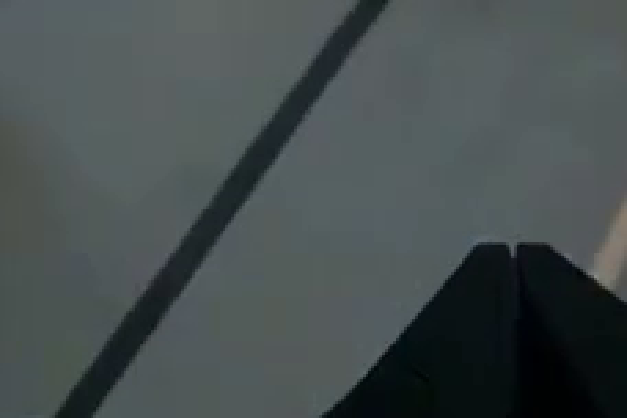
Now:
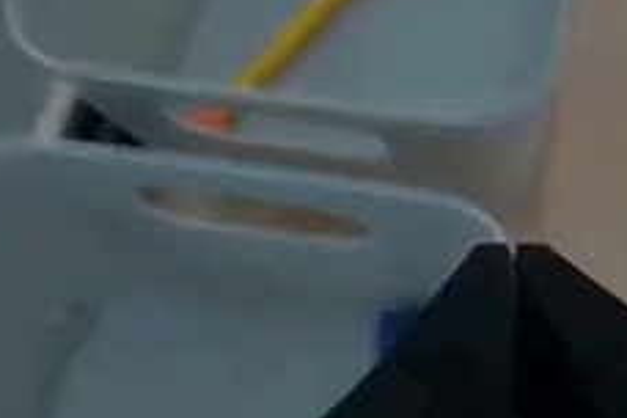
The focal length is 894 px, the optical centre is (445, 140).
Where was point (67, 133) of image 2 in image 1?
out of view
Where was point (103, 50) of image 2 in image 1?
out of view
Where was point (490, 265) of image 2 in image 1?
on the gripper
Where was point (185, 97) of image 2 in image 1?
out of view
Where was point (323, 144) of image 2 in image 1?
out of view
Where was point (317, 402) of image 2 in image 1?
out of view
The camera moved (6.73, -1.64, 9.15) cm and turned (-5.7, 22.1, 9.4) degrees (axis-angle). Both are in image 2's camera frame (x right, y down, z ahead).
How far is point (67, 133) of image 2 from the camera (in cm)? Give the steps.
In image 1: out of view, so can't triangulate
Depth ≈ 28.4 cm
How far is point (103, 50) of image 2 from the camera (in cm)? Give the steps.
In image 1: out of view, so can't triangulate
Depth ≈ 25.7 cm
